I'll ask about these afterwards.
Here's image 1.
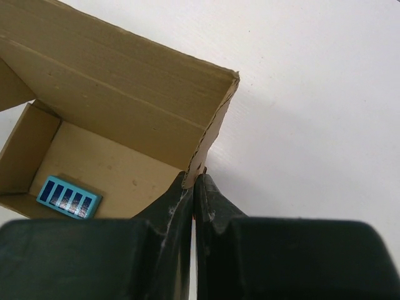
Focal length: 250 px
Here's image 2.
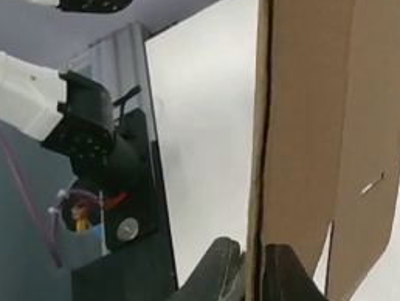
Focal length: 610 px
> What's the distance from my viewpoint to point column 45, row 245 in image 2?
About 0.782 metres
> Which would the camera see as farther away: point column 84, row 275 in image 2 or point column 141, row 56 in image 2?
Point column 141, row 56 in image 2
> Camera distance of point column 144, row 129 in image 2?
About 0.799 metres
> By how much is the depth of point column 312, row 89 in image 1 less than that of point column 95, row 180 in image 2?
0.445 metres
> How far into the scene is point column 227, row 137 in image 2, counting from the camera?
About 0.727 metres
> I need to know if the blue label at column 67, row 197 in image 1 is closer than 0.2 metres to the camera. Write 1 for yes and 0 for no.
0
